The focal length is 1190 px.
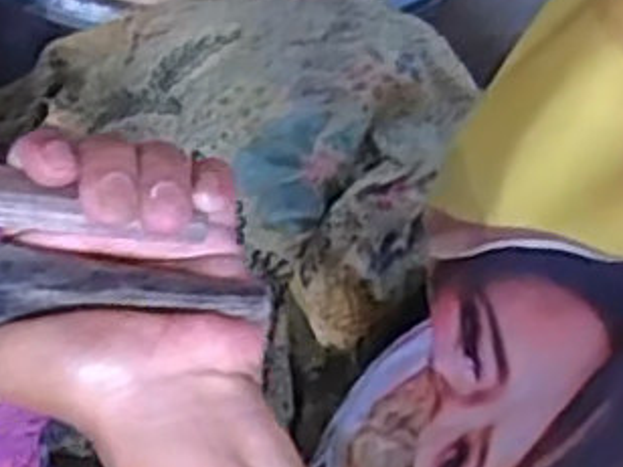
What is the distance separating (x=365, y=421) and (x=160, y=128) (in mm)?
194

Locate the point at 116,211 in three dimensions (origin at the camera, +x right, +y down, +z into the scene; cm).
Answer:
(-5.8, -0.7, 34.6)

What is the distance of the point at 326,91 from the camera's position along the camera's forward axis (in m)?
0.575

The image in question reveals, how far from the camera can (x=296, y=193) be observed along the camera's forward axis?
54.5 centimetres

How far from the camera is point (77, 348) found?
0.336 m

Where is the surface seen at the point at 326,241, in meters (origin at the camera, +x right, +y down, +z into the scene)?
(0.006, 0.003, 0.540)

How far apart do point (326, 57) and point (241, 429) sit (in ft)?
0.943

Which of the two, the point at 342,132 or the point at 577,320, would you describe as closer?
the point at 577,320

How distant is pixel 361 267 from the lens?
21.06 inches

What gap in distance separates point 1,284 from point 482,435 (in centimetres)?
14.3

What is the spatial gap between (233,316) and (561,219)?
0.107 metres

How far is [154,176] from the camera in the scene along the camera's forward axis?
353 mm

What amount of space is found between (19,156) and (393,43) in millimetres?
295

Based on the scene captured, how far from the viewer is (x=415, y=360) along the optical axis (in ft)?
1.479

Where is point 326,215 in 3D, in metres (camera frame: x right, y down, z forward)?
(0.006, -0.008, 0.544)

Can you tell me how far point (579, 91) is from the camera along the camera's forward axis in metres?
0.287

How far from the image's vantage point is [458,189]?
1.111 feet

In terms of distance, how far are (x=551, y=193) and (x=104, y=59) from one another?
1.270ft

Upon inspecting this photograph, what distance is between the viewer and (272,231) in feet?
1.738
